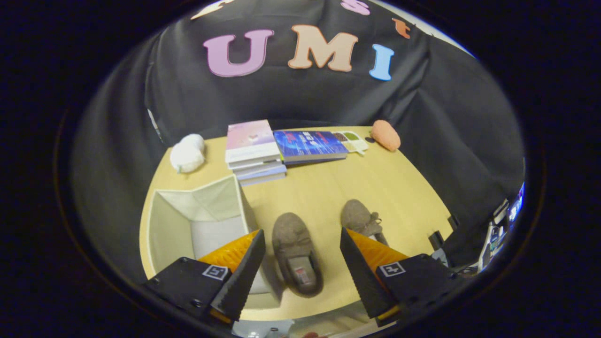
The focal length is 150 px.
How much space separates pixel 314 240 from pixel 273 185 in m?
0.223

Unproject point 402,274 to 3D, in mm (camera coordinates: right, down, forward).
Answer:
(53, 61, 52)

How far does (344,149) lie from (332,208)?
28.9 centimetres

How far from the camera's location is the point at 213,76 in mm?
482

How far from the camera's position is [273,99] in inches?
27.50

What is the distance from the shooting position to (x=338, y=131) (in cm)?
79.6

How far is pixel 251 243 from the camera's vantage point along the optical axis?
0.112 m

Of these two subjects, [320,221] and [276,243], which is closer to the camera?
[276,243]

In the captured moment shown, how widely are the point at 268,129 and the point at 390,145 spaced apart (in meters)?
0.560

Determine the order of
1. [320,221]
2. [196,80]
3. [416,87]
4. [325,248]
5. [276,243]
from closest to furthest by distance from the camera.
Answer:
[276,243], [325,248], [320,221], [196,80], [416,87]

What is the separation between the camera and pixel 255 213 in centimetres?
37.6

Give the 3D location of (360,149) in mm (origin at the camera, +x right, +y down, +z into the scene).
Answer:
(244, -126, 630)

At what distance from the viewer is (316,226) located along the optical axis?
36.3cm

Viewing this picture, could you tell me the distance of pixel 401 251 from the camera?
11.90 inches

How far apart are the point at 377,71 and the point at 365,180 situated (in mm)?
807

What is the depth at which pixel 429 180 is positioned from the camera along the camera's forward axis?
867 mm

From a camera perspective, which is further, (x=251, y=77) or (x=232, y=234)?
(x=251, y=77)

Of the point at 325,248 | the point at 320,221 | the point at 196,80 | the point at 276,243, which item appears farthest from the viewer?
the point at 196,80

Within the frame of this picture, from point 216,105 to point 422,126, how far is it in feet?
4.465

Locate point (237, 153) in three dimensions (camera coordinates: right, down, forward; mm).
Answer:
(-196, -74, 423)

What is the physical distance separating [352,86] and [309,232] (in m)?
0.886

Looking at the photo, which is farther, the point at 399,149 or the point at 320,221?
the point at 399,149

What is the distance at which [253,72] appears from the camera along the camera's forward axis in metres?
0.547
